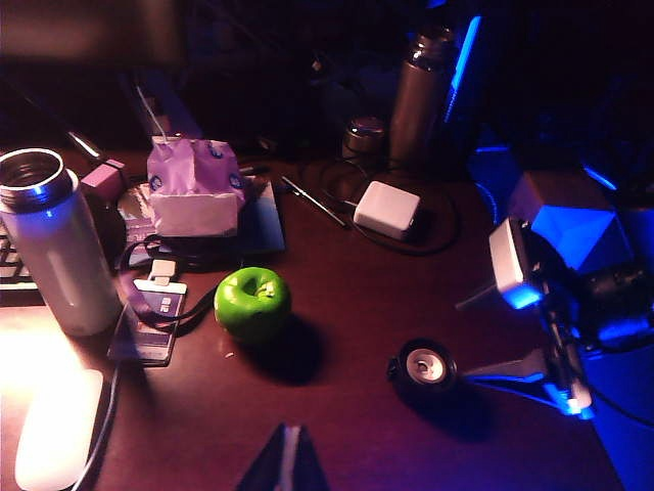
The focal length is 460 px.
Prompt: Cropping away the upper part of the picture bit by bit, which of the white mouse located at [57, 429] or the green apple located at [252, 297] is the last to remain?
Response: the white mouse

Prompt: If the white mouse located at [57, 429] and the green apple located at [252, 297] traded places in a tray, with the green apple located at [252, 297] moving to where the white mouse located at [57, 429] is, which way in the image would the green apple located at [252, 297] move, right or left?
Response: left

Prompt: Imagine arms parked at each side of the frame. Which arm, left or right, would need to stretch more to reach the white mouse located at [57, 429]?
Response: right

